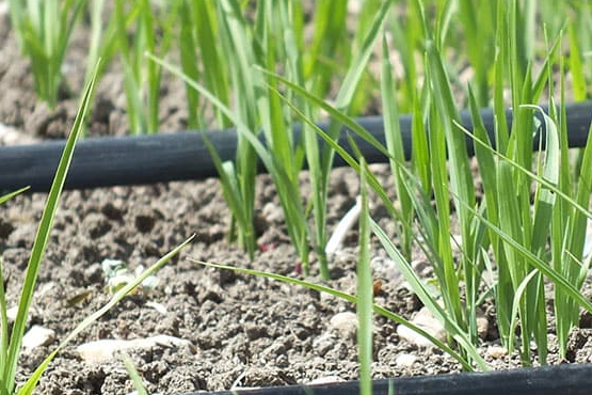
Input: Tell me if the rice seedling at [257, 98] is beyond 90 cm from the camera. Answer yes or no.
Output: no
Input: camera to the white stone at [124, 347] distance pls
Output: 46.7 cm
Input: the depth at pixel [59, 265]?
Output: 52.5 cm
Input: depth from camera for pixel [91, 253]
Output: 53.2 cm
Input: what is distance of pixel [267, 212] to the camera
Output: 55.3 cm
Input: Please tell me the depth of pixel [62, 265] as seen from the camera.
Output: 52.4 cm
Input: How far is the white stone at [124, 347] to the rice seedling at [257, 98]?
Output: 7.7 cm
